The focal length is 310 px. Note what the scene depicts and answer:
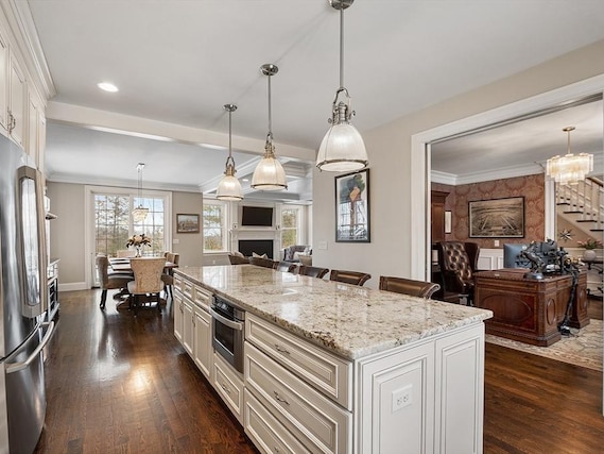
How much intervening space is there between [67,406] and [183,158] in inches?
161

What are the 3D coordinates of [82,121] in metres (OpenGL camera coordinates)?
(-2.24, 1.07, -3.17)

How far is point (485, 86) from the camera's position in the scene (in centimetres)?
276

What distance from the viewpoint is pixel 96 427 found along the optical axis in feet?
6.61

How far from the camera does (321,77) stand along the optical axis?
262 cm

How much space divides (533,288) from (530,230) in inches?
122

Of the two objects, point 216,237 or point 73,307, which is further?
point 216,237

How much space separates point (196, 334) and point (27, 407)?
113 cm

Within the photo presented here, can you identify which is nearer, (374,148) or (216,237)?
(374,148)

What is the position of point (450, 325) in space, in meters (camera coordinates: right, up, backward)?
(0.64, -0.43, -1.37)

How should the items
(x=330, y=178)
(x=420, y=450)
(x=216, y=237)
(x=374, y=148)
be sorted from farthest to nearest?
1. (x=216, y=237)
2. (x=330, y=178)
3. (x=374, y=148)
4. (x=420, y=450)

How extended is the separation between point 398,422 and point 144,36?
8.52 feet

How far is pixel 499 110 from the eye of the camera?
105 inches

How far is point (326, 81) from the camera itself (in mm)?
2698

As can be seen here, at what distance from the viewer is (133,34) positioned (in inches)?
80.4

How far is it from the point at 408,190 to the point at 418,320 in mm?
2250

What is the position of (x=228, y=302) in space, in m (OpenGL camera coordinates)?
(-0.46, -0.47, -1.97)

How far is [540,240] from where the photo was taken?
589cm

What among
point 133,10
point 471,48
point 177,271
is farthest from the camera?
point 177,271

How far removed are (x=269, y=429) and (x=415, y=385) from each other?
779mm

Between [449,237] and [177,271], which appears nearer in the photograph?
[177,271]

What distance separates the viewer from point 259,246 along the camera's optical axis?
1058cm

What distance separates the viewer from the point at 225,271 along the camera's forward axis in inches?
129
